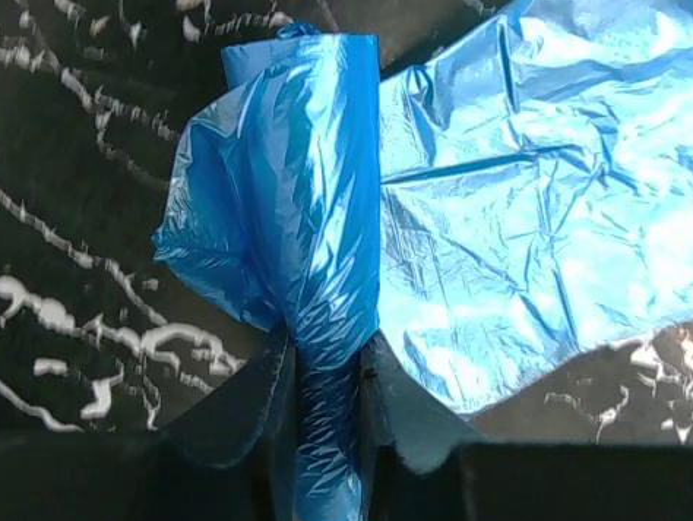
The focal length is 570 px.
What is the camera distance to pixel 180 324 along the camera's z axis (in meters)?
0.196

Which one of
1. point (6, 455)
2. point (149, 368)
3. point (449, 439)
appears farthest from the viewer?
point (149, 368)

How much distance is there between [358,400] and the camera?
12.7 centimetres

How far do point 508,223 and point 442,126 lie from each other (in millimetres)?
33

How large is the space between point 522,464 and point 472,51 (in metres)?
0.144

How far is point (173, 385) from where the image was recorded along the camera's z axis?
7.95 inches

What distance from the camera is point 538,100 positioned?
15.6 cm

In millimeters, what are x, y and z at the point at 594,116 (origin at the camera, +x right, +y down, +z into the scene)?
(68, -39, 157)

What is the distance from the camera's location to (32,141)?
17.4 centimetres

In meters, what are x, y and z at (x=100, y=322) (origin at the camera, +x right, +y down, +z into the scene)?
(-0.084, 0.021, 0.193)

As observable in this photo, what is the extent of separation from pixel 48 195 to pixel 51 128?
0.070 ft

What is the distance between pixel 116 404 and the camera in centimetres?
20.2

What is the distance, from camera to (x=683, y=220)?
16.8 cm

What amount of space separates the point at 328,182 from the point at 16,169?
0.122 meters

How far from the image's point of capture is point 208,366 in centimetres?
20.1

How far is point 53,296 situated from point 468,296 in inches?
5.34

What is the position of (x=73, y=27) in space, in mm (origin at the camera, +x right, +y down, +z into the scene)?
(-81, -69, 166)

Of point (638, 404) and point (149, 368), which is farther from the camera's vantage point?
point (638, 404)

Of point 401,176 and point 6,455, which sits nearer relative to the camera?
point 6,455

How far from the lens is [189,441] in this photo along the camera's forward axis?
0.073 meters

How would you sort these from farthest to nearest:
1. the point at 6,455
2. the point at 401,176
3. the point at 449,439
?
1. the point at 401,176
2. the point at 449,439
3. the point at 6,455

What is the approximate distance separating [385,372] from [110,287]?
0.120m
